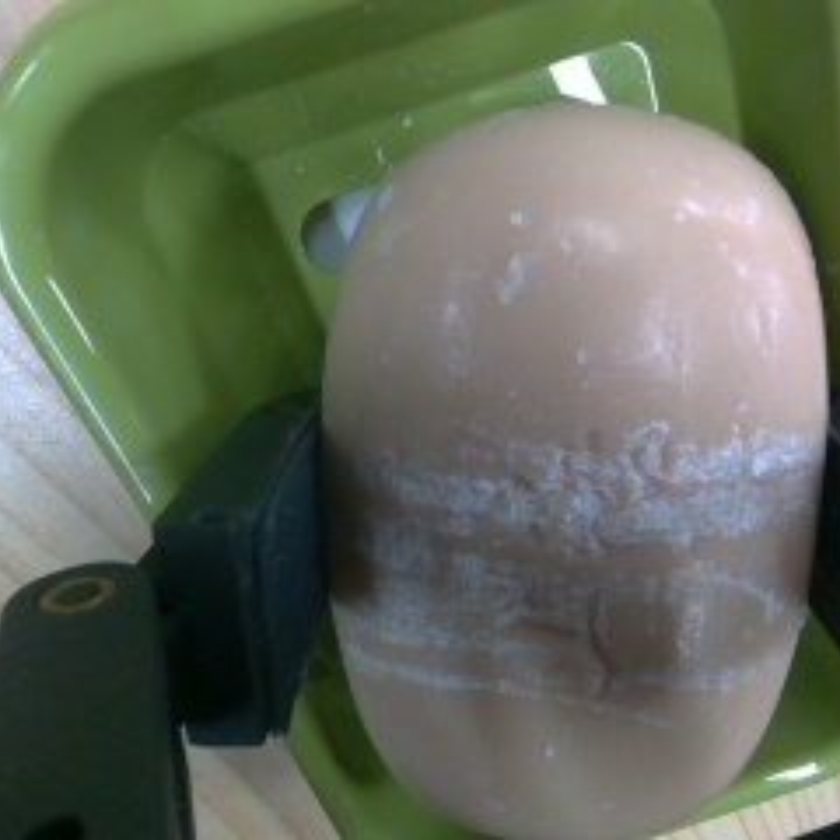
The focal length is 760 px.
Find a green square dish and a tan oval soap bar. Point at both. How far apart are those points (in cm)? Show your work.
Green square dish: at (187, 117), depth ≈ 8.7 cm
Tan oval soap bar: at (575, 379), depth ≈ 7.1 cm
Gap in the image plane ≈ 5.3 cm
Depth gap = 8.7 - 7.1 = 1.6 cm
Distance = √(gap in the image plane² + depth gap²) = √(5.3² + 1.6²) = 5.5 cm
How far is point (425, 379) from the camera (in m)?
0.073
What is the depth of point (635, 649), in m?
0.079
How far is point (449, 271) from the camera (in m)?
0.072
